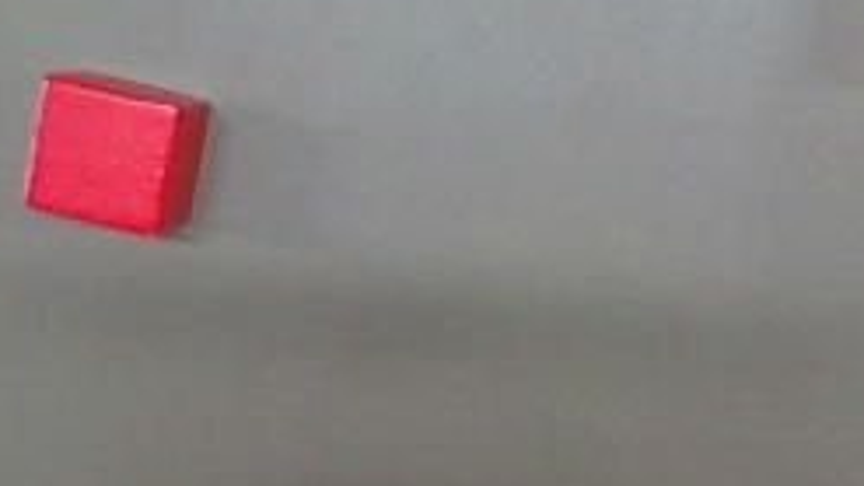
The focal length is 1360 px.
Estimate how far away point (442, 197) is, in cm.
53.5
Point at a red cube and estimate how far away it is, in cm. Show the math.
Pixel: (113, 159)
Edge pixels: (33, 138), (198, 171)
Apparent size = √((198 - 33)² + (171 - 138)²) = 168 px
Actual size ≈ 5.9 cm
Depth = focal length · actual size / apparent size = 1360 · 5.9 / 168 = 47.8 cm
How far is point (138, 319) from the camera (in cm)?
54.4
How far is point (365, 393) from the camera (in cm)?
55.2
